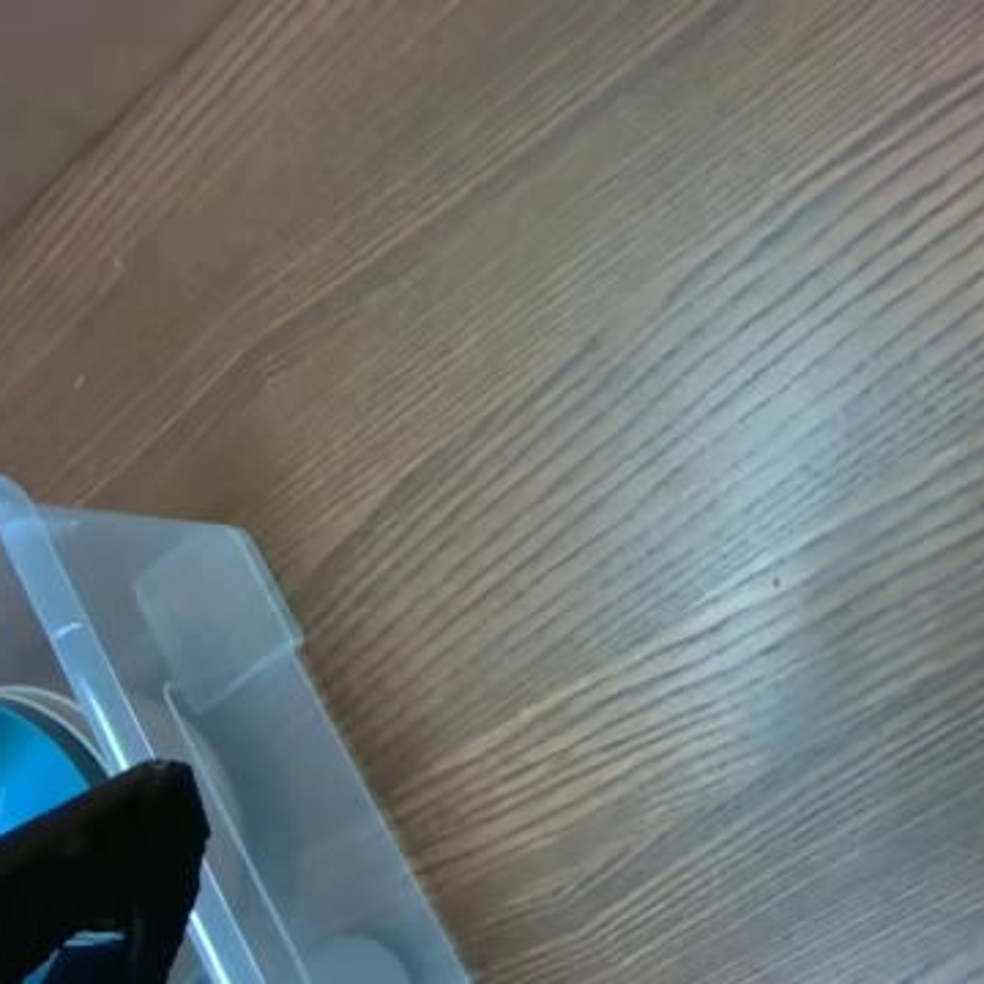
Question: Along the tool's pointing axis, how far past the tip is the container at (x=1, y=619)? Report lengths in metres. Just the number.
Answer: 0.239

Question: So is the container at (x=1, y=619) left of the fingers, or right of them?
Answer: left

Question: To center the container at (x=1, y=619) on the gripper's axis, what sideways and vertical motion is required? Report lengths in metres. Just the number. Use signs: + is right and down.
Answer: -0.257, 0.132

